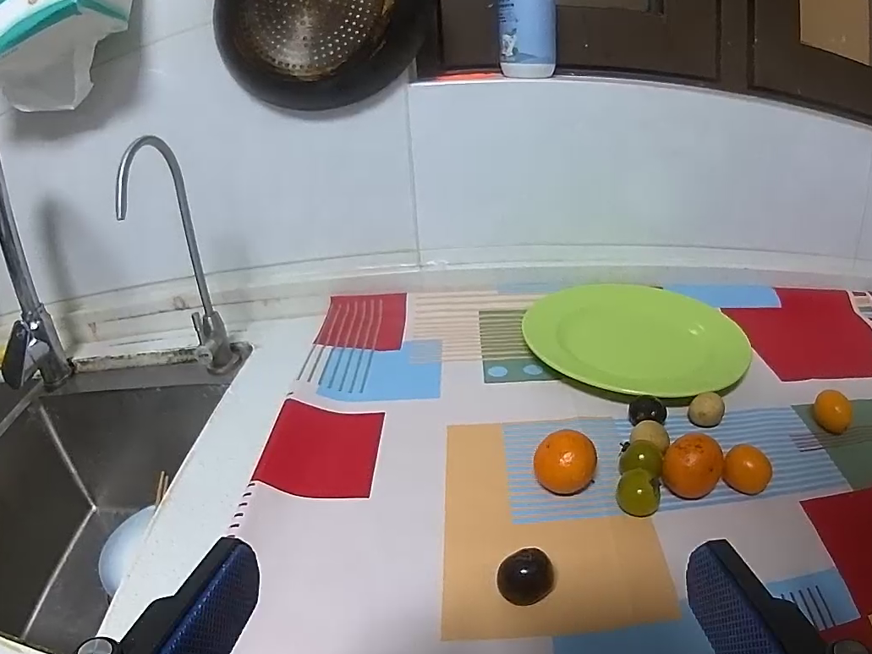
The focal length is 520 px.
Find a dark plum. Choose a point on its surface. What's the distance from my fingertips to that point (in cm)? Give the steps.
Where the fingertips would meet: at (472, 530), depth ≈ 13.1 cm
Dark plum: at (526, 576), depth ≈ 25.0 cm
Forward = object depth − fingertip depth = 25.0 − 13.1 = 11.9 cm
Right of the fingertips ≈ 2.7 cm
Down from the fingertips ≈ 5.7 cm
Total distance = √(forward² + right² + down²) = √(11.9² + 2.7² + 5.7²) = 13.5 cm
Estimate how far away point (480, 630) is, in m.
0.246
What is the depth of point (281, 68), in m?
0.402
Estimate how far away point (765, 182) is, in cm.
50.7
